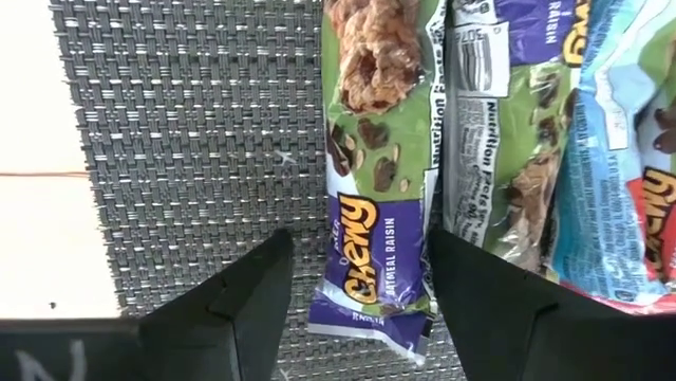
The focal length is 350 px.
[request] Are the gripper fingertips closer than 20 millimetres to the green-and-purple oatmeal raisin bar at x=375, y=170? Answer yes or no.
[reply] no
